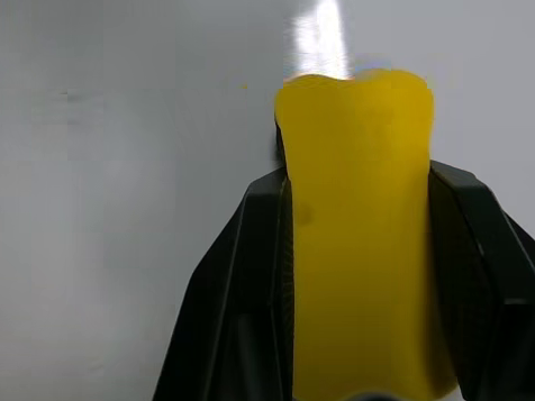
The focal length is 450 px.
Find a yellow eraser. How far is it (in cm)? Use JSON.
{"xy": [355, 134], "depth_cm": 9.1}
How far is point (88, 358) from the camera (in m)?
0.106
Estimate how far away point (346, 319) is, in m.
0.082
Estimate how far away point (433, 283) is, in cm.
8.4
